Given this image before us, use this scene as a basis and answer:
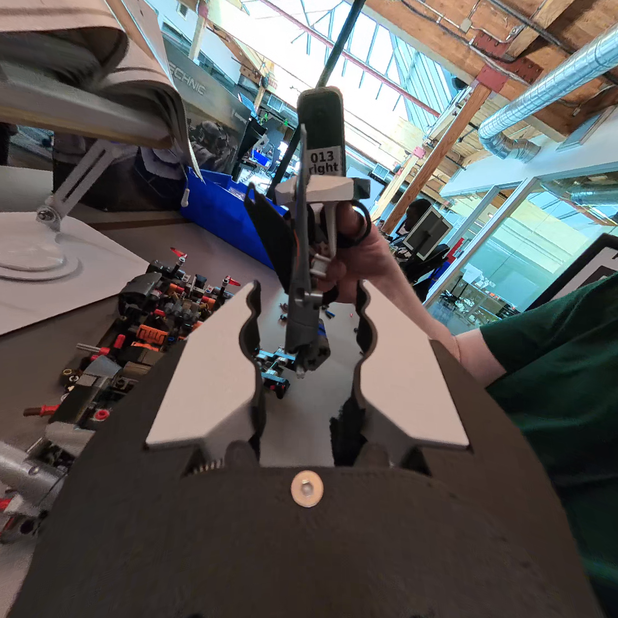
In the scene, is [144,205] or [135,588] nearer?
[135,588]

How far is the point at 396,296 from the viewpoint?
1.077 ft

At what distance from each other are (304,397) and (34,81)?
332 millimetres

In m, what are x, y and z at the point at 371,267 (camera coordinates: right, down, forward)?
(0.070, -0.046, 0.291)

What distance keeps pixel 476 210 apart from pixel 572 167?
1.726 m

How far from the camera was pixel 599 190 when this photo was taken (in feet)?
10.162

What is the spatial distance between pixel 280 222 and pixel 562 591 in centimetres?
14.0

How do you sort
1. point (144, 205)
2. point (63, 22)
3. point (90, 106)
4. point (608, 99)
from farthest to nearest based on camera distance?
1. point (608, 99)
2. point (144, 205)
3. point (90, 106)
4. point (63, 22)

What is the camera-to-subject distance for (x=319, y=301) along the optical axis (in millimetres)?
121

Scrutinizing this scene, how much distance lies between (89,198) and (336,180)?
442 mm

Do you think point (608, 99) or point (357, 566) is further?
point (608, 99)

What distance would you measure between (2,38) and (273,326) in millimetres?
342

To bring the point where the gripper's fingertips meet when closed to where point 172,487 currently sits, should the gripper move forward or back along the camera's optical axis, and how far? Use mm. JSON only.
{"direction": "back", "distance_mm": 102}

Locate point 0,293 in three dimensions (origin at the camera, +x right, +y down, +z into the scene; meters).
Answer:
(-0.267, -0.014, 0.224)

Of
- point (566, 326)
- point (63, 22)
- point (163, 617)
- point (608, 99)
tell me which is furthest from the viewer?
point (608, 99)

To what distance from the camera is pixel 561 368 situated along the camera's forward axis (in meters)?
0.316

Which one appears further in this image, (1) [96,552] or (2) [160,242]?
(2) [160,242]

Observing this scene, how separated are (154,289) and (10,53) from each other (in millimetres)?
189

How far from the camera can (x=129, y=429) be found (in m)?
0.063

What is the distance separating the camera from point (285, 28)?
472.8 centimetres

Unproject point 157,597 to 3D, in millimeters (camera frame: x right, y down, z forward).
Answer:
(-22, 42, 38)

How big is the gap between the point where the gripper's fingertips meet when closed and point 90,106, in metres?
0.208

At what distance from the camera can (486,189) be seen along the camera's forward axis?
4.680 metres

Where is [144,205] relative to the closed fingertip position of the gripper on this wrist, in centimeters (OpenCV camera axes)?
(-31.5, -18.3, 34.5)

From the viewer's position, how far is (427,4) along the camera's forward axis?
309.9 centimetres

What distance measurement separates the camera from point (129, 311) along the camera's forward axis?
0.872 feet

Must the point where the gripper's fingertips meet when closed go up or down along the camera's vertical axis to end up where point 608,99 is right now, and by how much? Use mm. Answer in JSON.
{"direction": "up", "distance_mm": 2289}
